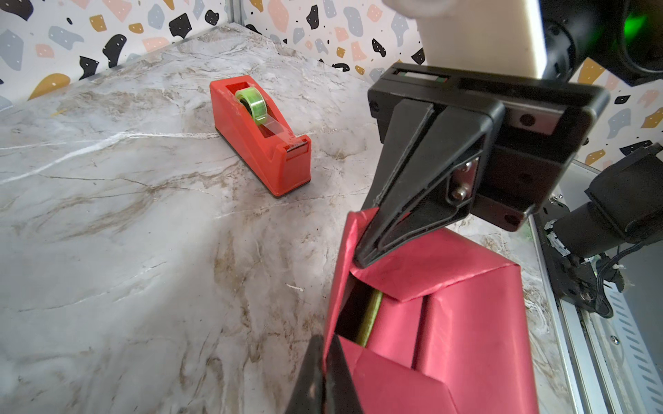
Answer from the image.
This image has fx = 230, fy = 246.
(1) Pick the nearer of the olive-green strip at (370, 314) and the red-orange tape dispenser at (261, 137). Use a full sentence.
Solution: The olive-green strip at (370, 314) and the red-orange tape dispenser at (261, 137) differ in depth, and the closer of them is the olive-green strip.
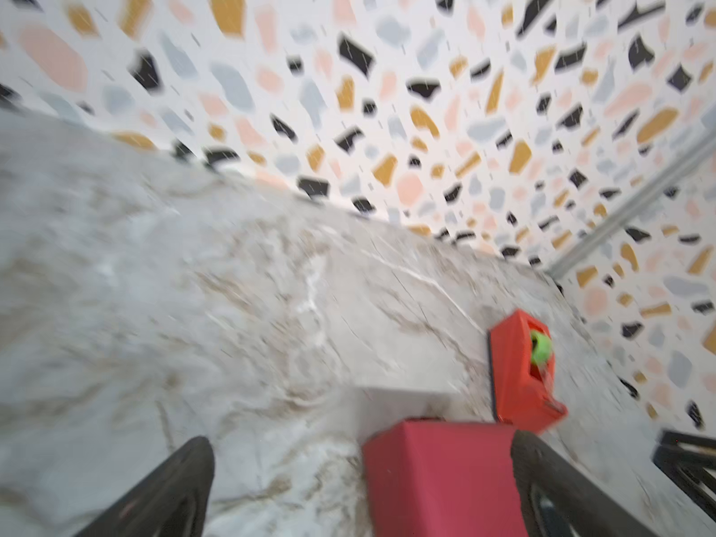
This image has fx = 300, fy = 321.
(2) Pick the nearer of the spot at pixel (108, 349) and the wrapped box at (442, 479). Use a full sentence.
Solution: The spot at pixel (108, 349) and the wrapped box at (442, 479) differ in depth, and the closer of them is the wrapped box at (442, 479).
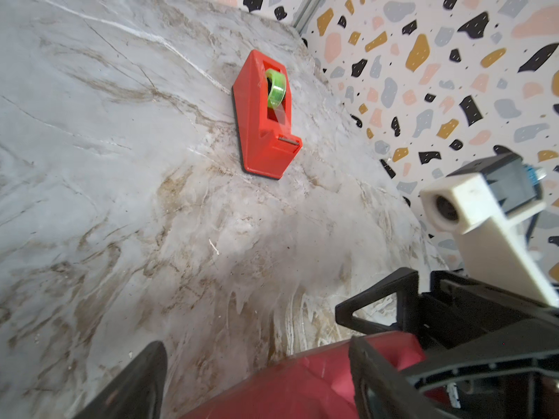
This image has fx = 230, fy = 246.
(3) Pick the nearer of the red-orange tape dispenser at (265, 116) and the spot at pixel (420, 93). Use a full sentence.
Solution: The red-orange tape dispenser at (265, 116) and the spot at pixel (420, 93) differ in depth, and the closer of them is the red-orange tape dispenser at (265, 116).
